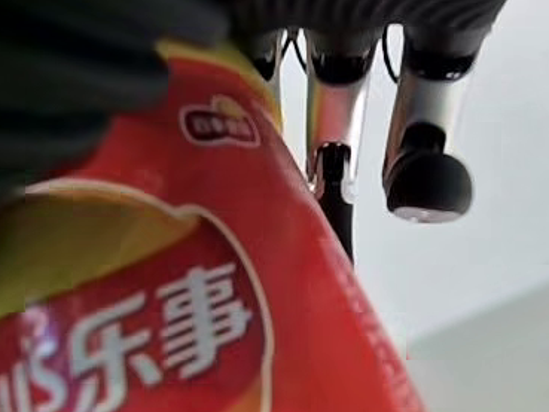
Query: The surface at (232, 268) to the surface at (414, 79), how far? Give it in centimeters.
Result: Roughly 7.8 cm.
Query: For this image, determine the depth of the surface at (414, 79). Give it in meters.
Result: Roughly 0.119 m.
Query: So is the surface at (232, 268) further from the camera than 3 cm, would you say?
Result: Yes.
